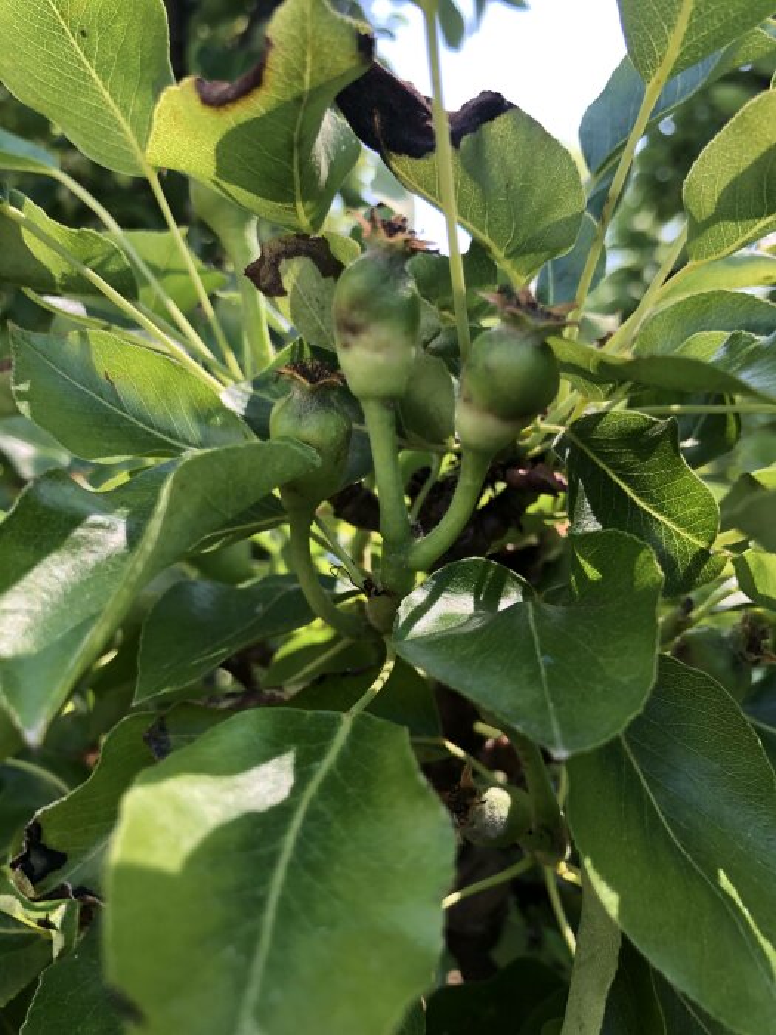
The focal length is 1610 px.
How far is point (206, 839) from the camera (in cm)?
18.3
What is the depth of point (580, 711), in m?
0.19
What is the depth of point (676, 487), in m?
0.24
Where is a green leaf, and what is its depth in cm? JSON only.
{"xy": [544, 642], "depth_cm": 20.6}
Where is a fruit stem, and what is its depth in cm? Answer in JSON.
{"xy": [389, 491], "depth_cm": 22.5}
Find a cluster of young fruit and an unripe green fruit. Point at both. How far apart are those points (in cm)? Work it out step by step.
Cluster of young fruit: at (410, 370), depth ≈ 21.7 cm
Unripe green fruit: at (377, 324), depth ≈ 21.1 cm
Offset in the image plane ≈ 0.7 cm
Depth offset = 21.7 - 21.1 = 0.6 cm
Distance = √(offset in the image plane² + depth offset²) = √(0.7² + 0.6²) = 0.9 cm
